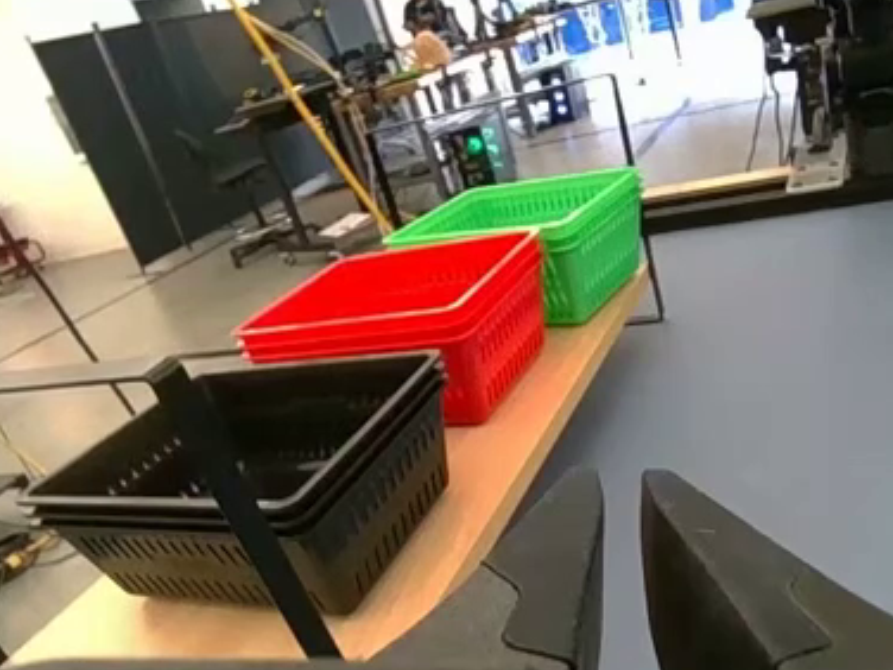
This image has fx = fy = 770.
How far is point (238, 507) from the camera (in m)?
0.208
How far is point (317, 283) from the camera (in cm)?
45.9
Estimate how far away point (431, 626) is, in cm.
6.5
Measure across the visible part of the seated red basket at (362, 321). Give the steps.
Physical size ≈ 16.2 cm
Opposite edges: (256, 362), (543, 321)
Size in pixels = √((543 − 256)² + (362 − 321)²) = 290 px
